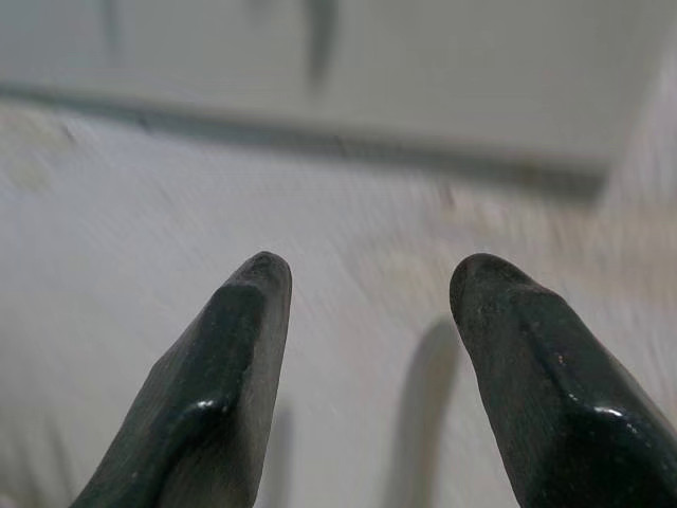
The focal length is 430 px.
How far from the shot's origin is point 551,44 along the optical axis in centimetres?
8.1

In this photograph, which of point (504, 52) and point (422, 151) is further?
point (422, 151)

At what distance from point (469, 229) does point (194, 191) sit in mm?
102

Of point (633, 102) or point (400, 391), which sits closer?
point (633, 102)

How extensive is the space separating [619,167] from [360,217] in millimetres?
65

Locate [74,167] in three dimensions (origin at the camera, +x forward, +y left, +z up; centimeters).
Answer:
(19.4, 12.0, 3.7)

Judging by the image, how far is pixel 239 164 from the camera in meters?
0.141

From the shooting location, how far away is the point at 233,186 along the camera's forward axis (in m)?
0.148

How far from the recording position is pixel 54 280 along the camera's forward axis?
0.262 metres

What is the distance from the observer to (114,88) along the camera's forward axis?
0.500 feet

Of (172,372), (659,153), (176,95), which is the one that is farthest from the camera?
(176,95)

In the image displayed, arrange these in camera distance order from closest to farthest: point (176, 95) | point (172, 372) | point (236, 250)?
point (172, 372)
point (176, 95)
point (236, 250)

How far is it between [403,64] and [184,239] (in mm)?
117

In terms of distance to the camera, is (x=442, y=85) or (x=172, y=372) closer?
(x=172, y=372)

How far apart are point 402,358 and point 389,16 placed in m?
0.100

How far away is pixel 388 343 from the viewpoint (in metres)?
0.142

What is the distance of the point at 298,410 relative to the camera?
0.611ft

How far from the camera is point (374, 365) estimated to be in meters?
0.150

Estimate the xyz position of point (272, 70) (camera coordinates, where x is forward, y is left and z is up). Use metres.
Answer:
(0.116, 0.018, 0.049)

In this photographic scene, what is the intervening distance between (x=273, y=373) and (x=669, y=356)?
91 millimetres

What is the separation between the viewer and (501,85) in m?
0.089

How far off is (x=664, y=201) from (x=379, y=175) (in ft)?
0.210

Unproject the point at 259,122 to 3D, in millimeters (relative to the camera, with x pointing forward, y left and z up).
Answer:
(128, 23, 38)
